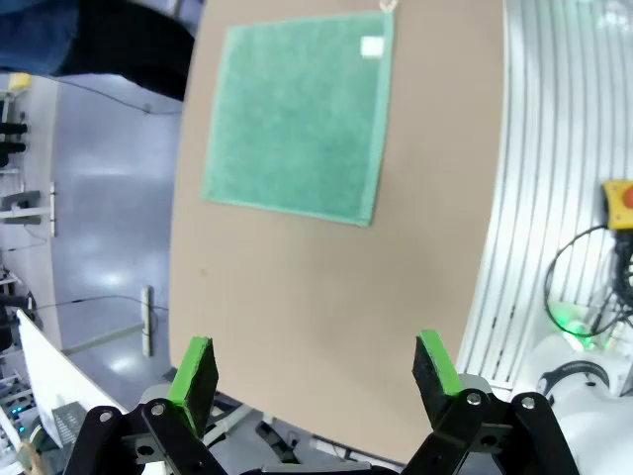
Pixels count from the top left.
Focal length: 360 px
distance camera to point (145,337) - 2.097 m
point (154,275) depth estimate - 2.063 m
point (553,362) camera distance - 0.468 m
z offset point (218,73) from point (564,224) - 0.116 m
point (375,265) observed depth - 0.544 m
